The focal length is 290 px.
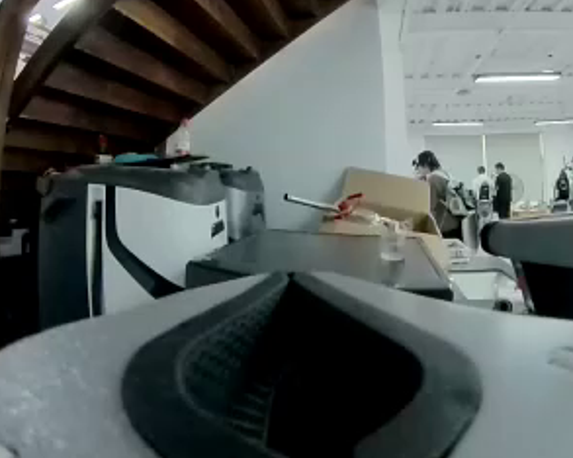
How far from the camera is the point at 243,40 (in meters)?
1.68

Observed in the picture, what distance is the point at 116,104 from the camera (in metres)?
1.59

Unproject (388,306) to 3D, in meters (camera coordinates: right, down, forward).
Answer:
(0.029, 0.023, 0.087)

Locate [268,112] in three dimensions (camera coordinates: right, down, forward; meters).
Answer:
(-0.136, -0.868, 2.094)

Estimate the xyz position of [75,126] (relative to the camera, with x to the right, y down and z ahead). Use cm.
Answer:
(-136.7, -56.8, 156.9)

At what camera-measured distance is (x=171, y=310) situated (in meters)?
0.09

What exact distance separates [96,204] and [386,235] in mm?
919

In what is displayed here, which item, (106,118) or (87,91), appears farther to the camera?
(106,118)

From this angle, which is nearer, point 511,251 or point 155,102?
point 511,251

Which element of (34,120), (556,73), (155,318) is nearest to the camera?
(155,318)

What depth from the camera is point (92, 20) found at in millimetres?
918

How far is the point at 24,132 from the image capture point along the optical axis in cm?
141.2

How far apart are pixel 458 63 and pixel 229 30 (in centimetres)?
345.4

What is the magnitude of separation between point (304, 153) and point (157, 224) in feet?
4.62

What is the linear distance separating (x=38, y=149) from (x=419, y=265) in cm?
220.0

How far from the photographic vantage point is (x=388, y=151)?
6.585ft

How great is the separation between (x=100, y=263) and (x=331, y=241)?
78.4 centimetres

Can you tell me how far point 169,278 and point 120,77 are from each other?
1378mm

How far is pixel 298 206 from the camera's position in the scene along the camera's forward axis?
219.7cm

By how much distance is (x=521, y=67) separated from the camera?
10.221ft

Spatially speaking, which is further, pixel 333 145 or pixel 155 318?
pixel 333 145

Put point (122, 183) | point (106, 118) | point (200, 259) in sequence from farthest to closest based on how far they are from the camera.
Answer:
point (106, 118)
point (122, 183)
point (200, 259)

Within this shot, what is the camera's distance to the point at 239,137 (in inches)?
86.09
